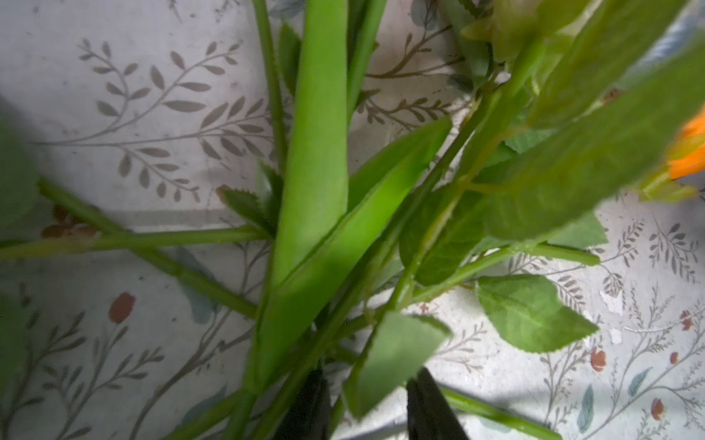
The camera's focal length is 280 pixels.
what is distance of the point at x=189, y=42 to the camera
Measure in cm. approximately 10.9 cm
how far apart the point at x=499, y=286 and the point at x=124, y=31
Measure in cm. approximately 17.3 cm
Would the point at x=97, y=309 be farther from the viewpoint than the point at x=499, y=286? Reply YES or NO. NO
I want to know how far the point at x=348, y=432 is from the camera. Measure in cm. approximately 11.2 cm
